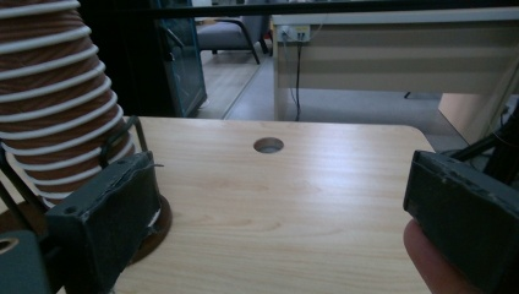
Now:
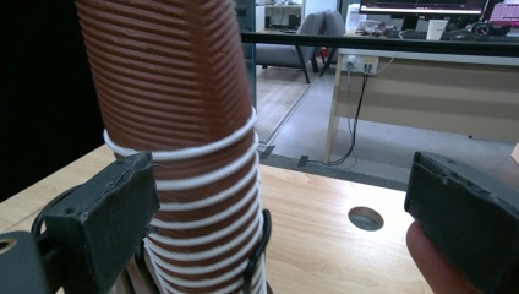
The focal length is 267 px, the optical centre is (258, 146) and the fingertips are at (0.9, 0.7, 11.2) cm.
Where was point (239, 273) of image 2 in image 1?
[93, 157]
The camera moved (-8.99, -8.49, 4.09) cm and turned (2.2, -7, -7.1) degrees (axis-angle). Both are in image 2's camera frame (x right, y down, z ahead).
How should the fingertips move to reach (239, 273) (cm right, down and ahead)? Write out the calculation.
Match in image 1: (93, 157)
Lens distortion: small
Without the rotation = (93, 157) rotated by (-2.2, 7, 7.1) degrees = (134, 149)
Shift in y = 149 - 273 = -124 px
Pixels from centre = 149 - 146 = 3 px
Depth = (focal length * move down - pixels from centre * move ahead) / shift = (267 * (-8.49) - 3 * 4.09) / (-124) = (-2266.83 - 12.27) / (-124) = -2279.1 / (-124) = 18.4 cm
Right of the camera = (x - centre x) * depth / focal length = (239 - 258) * 18.4 / 267 = -1.3 cm
Down from the camera = (y - centre y) * depth / focal length = (273 - 146) * 18.4 / 267 = 8.8 cm
From the fingertips = (right, down, depth) - fingertips = (-1.3, 8.8, 18.4) - (0.9, 0.7, 11.2) = (-2.2, 8.1, 7.2) cm
Between the fingers? no
